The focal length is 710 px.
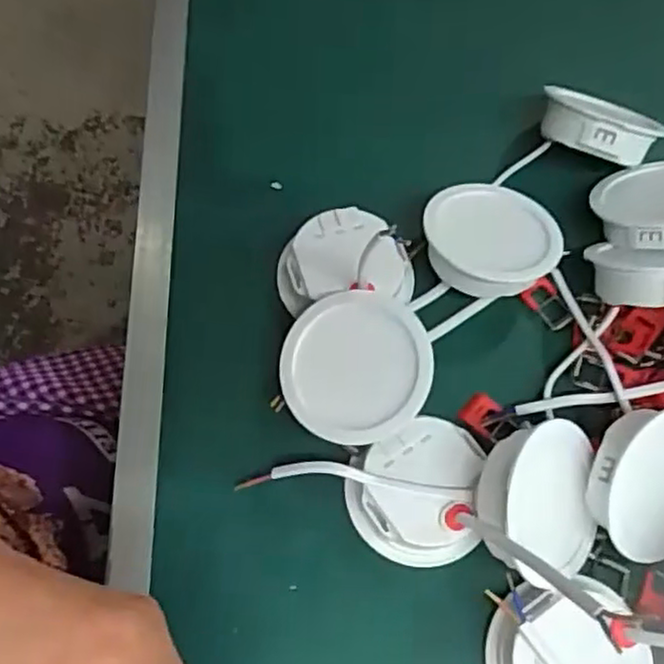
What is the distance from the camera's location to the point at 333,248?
1.232 feet

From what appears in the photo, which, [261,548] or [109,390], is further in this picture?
[109,390]

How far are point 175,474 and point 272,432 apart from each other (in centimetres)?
5.1

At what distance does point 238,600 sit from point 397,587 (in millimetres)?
74

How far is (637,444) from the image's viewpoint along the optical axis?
30.0cm

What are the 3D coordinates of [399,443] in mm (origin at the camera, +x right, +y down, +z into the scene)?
(32, 52, 327)

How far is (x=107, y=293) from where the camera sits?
124.9 cm

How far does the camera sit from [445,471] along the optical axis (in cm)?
32.9

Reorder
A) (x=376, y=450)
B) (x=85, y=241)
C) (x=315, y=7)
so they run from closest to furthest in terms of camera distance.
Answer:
(x=376, y=450) → (x=315, y=7) → (x=85, y=241)

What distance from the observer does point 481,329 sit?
1.234ft

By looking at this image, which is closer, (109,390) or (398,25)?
(109,390)

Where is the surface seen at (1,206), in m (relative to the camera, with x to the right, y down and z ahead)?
(-0.596, -0.224, 1.311)

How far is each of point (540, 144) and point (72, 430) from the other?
334mm

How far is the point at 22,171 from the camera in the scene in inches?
52.72

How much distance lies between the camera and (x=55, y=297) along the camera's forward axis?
124.0 centimetres

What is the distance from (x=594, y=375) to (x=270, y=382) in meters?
0.171

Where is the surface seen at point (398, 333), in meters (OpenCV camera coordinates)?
(0.032, 0.001, 0.334)

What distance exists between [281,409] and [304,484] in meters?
0.040

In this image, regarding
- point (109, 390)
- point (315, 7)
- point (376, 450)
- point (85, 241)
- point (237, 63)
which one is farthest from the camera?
point (85, 241)

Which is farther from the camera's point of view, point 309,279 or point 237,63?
point 237,63

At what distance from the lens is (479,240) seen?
36.5cm

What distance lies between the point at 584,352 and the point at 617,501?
8.7 centimetres

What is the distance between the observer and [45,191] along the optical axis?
1336mm
